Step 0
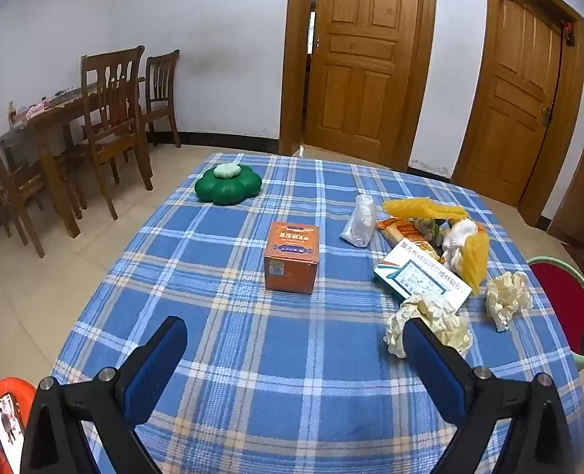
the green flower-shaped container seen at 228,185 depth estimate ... 33 cm
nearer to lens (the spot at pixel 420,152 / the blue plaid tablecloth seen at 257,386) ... The blue plaid tablecloth seen at 257,386
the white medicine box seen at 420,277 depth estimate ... 21 cm
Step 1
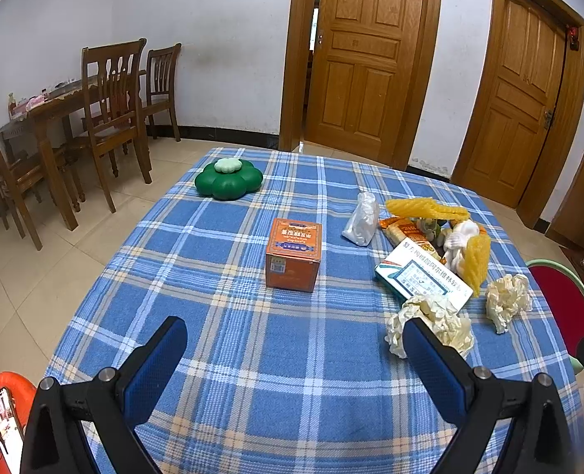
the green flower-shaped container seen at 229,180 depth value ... 33 cm
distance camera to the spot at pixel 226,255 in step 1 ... 26 cm
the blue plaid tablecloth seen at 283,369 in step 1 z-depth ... 17 cm
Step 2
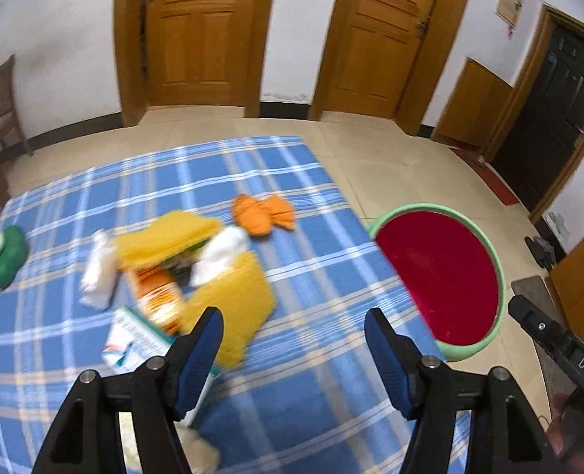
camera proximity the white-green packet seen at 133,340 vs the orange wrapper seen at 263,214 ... The white-green packet
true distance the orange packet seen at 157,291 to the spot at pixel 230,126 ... 157 cm
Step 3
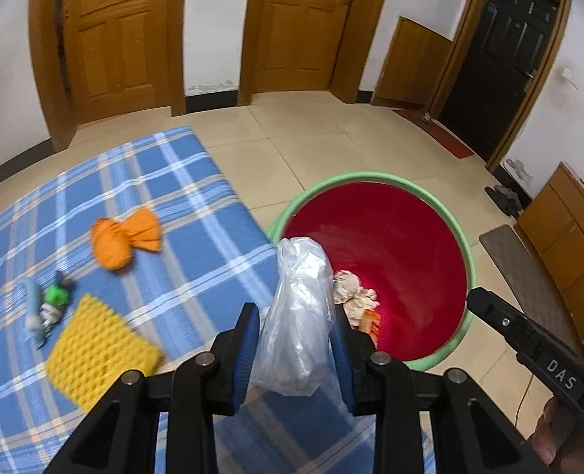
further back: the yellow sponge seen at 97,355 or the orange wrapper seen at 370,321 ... The orange wrapper
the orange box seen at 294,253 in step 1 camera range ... 20 cm
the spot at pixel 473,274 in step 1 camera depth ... 20 cm
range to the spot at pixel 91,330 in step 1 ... 17 cm
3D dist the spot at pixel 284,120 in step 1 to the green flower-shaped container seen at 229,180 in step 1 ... 167 cm
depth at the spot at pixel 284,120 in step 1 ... 180 cm
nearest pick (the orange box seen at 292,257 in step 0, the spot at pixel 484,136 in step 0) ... The orange box seen at 292,257 in step 0
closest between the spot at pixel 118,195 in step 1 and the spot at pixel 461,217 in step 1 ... The spot at pixel 461,217 in step 1
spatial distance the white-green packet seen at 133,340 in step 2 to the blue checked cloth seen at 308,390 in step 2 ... 14 cm
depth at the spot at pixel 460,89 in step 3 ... 182 cm
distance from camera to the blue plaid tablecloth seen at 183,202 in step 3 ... 23 cm
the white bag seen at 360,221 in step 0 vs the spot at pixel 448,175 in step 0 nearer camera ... The white bag seen at 360,221 in step 0
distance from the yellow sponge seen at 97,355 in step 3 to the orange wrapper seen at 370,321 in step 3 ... 41 cm
